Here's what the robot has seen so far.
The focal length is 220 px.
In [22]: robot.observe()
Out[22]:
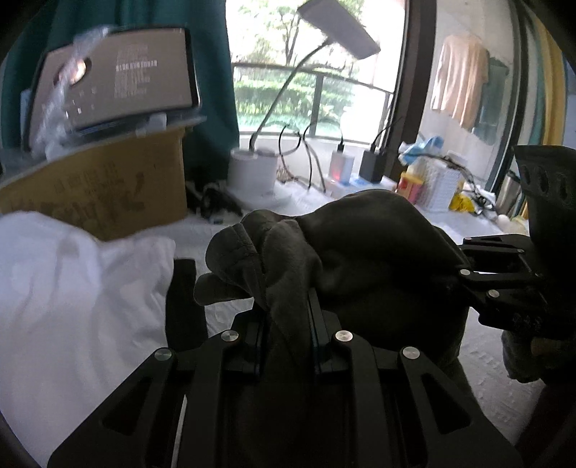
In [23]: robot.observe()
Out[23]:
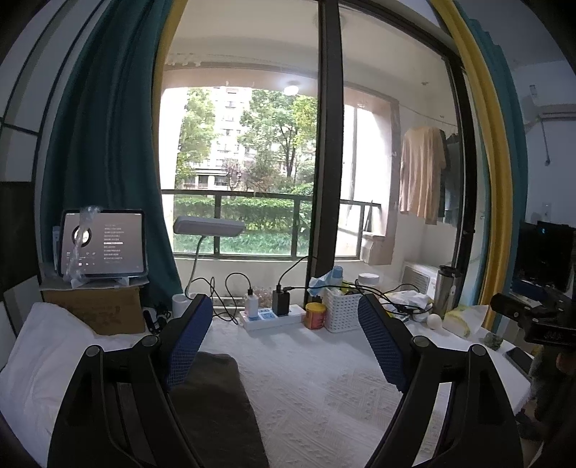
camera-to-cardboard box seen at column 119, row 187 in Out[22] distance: 197 mm
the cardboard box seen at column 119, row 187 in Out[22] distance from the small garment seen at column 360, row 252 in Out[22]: 252 mm
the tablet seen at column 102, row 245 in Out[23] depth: 395 mm
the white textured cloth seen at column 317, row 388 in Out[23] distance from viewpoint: 351 mm
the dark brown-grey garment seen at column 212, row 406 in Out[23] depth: 264 mm
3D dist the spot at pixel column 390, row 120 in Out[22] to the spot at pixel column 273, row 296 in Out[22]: 602 mm
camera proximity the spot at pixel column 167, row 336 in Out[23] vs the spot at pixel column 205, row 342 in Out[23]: the spot at pixel column 167, row 336 in Out[23]
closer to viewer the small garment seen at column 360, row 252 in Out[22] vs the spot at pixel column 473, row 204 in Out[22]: the small garment seen at column 360, row 252 in Out[22]
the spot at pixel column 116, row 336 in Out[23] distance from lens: 373 mm
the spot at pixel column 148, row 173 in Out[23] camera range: 450 mm
